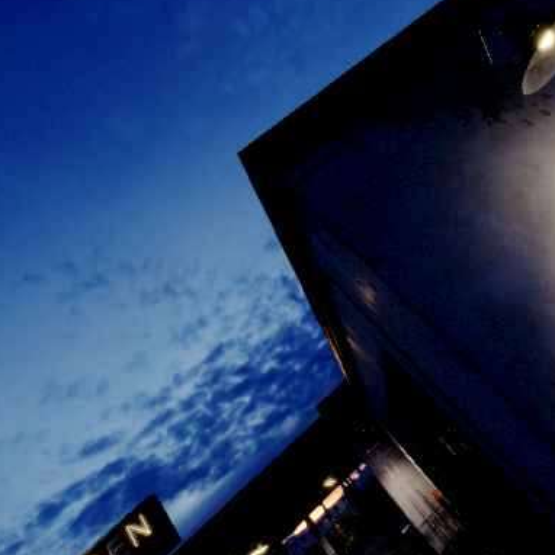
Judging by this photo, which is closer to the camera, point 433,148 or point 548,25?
point 548,25

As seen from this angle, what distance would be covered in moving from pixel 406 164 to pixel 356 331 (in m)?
2.02

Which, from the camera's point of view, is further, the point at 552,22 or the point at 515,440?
the point at 515,440

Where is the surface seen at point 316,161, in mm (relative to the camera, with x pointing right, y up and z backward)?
(236, 651, -2528)

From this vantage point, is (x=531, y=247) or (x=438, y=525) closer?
(x=531, y=247)

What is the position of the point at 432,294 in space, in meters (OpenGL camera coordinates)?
(0.73, -0.07, -2.11)

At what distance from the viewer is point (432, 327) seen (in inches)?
81.0

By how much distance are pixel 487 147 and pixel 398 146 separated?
1.53 ft

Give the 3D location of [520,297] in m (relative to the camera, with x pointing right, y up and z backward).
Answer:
(1.11, -0.08, -2.01)

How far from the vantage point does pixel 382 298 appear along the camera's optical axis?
96.5 inches

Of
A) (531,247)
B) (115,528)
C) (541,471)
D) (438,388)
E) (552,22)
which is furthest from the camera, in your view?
(115,528)

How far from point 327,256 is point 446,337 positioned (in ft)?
3.43

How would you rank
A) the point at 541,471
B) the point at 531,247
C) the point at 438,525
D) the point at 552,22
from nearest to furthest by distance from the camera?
the point at 552,22 → the point at 531,247 → the point at 541,471 → the point at 438,525

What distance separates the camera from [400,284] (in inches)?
85.0

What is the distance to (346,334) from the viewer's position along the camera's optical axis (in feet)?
15.9

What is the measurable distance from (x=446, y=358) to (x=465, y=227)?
64 centimetres

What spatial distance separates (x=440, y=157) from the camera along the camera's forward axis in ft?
7.74

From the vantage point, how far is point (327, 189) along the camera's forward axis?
2.44 m

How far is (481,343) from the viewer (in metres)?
1.98

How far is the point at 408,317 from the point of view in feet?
7.45

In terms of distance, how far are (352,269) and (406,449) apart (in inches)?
367

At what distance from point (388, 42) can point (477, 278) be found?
1545mm

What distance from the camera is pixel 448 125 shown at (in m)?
2.42
